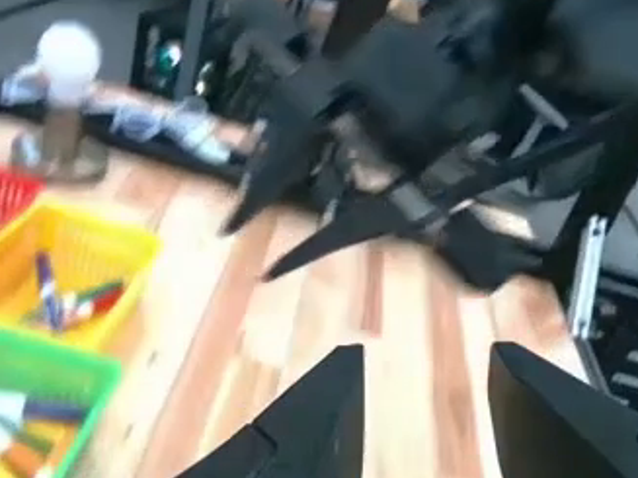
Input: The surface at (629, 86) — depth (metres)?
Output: Approx. 0.246 m.
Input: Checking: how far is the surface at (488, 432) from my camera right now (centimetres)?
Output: Approx. 54.0 cm.
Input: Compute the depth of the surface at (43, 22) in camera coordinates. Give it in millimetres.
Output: Approx. 3613 mm.
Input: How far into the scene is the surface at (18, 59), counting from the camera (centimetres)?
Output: Approx. 311.1 cm.
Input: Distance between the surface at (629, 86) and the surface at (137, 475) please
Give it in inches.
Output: Approx. 14.5 in.
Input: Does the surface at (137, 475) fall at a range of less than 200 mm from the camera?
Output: No.
